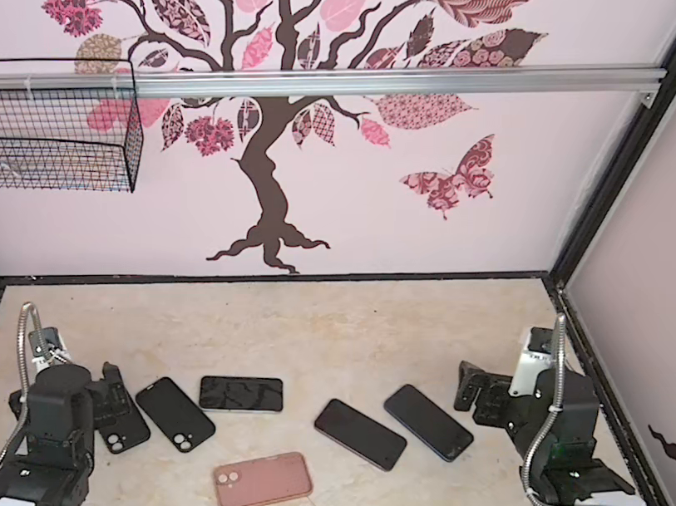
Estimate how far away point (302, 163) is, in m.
1.097
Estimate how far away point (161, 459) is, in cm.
98.2
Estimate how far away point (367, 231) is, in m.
1.216
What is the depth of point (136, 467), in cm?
97.3
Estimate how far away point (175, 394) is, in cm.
105.6
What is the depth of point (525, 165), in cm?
112.4
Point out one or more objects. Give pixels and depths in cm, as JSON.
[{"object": "purple smartphone black screen", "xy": [373, 441], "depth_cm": 99.7}, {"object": "black phone case horizontal", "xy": [272, 394], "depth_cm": 106.0}, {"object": "black phone", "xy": [407, 405], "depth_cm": 103.6}]
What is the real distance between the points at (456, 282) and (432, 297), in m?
0.072
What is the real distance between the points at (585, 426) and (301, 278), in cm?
69.6
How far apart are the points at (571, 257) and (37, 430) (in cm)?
108.2
